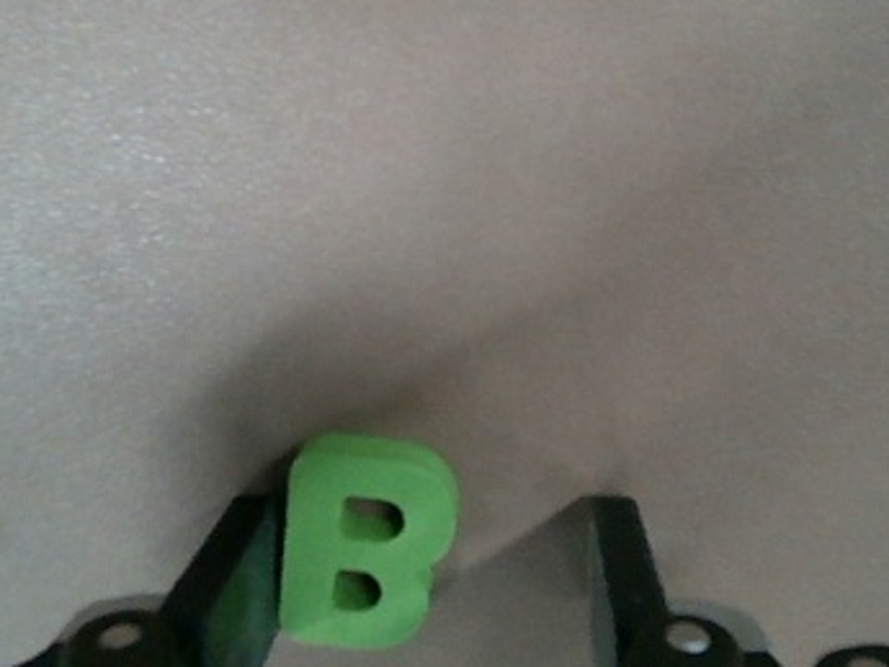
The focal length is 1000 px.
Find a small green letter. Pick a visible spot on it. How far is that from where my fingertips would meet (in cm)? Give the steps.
Where the fingertips would meet: pixel (435, 576), depth ≈ 16.4 cm
Small green letter: pixel (372, 503), depth ≈ 15.2 cm
Forward = object depth - fingertip depth = 15.2 - 16.4 = -1.2 cm
Right of the fingertips ≈ -0.9 cm
Down from the fingertips ≈ -1.6 cm
Straight-line distance = sqrt(forward^2 + right^2 + down^2) = sqrt((-1.2)^2 + (-0.9)^2 + (-1.6)^2) = 2.2 cm
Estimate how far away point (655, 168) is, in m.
0.144
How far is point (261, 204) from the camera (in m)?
0.144
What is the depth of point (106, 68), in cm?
14.1
